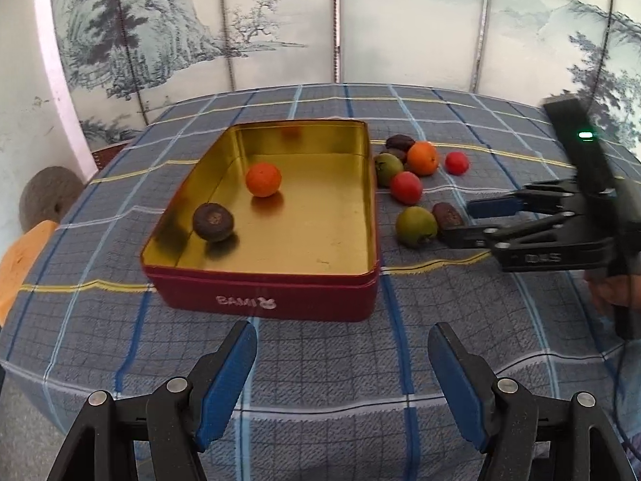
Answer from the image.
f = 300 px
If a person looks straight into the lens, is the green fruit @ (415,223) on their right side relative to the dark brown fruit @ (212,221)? No
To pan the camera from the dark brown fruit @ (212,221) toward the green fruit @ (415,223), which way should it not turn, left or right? Left
